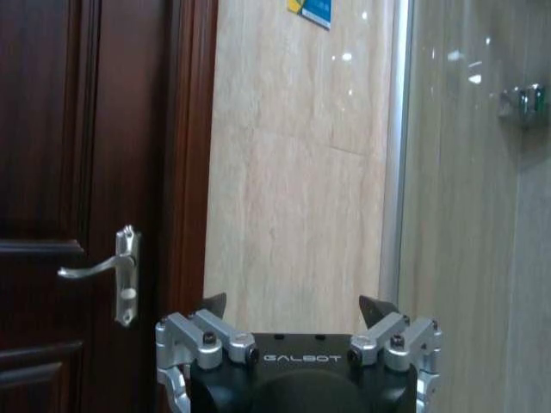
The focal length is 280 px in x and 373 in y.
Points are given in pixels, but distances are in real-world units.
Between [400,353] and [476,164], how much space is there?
109.1 cm

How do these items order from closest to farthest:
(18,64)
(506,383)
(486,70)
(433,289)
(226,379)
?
(226,379), (18,64), (433,289), (486,70), (506,383)

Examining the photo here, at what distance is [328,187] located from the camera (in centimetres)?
64.4

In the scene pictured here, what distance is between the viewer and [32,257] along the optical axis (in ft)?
1.505

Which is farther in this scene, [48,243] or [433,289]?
[433,289]

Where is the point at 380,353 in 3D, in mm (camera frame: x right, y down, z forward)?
(44, 48, 122)

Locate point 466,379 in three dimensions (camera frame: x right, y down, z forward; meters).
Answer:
(0.659, 0.458, 0.981)

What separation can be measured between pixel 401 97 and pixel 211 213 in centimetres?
54.3

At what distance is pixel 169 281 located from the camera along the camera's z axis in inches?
18.53

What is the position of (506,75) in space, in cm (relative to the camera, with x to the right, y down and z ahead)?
(87.0, -38.2, 106.9)

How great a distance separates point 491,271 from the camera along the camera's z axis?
1.049 meters

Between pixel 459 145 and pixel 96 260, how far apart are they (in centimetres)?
106.5

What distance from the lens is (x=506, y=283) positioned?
3.652 ft

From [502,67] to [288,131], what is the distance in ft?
3.258

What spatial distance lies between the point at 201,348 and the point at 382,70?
753mm

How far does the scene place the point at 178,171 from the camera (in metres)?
0.472

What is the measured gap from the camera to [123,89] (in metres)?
0.512

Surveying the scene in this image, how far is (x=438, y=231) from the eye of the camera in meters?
0.874

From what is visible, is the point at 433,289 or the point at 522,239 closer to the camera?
the point at 433,289

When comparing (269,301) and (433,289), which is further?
(433,289)

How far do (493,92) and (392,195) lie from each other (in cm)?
66.3

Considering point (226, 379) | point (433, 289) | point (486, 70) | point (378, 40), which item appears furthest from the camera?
point (486, 70)

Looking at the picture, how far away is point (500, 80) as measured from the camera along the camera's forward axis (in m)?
1.050
